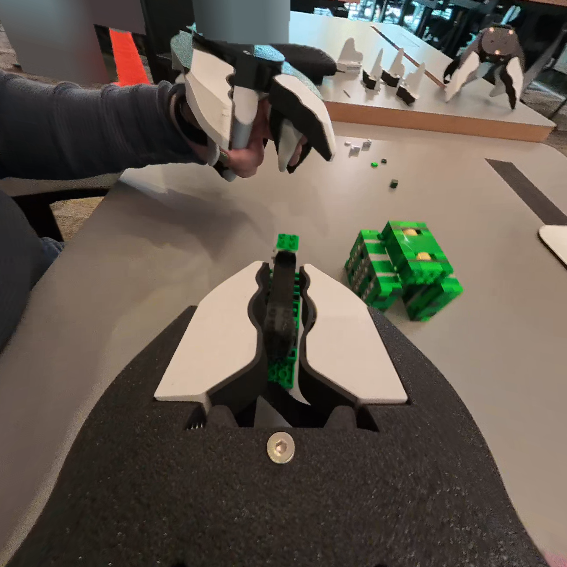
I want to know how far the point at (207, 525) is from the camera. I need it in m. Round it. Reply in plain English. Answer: Seen from the camera, the point at (207, 525) lies at a depth of 0.04 metres.
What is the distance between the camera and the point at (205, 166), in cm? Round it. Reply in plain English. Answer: The range from the camera to the point at (205, 166) is 34 centimetres.
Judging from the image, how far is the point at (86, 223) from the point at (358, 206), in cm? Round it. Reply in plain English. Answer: From the point at (86, 223) to the point at (358, 206) it is 31 centimetres.
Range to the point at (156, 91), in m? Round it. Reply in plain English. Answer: From the lens, the point at (156, 91) is about 0.23 metres away.
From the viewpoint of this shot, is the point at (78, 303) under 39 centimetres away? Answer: Yes
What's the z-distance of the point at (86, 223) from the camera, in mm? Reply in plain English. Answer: The depth of the point at (86, 223) is 252 millimetres.
